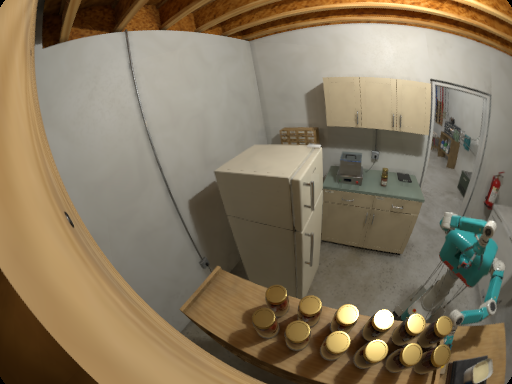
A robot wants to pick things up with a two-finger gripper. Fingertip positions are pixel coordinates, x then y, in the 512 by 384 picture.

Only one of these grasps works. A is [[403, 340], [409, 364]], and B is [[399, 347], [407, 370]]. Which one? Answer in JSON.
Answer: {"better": "B", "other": "finger_hits_object"}

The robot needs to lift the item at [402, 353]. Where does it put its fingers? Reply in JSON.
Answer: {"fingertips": [[402, 344], [410, 369]]}

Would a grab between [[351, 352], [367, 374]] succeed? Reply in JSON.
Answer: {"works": false, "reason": "slips"}

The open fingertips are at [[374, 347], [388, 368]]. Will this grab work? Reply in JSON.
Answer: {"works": false, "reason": "finger_hits_object"}

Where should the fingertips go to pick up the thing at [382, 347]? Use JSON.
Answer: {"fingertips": [[365, 342], [378, 364]]}

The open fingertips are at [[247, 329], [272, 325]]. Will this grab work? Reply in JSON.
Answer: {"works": false, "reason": "finger_hits_object"}

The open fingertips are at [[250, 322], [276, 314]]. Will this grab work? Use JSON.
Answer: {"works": true}

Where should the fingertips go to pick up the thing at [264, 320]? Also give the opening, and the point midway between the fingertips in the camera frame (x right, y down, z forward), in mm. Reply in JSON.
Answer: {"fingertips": [[251, 325], [278, 316]], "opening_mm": 90, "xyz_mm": [28, 410, 506]}

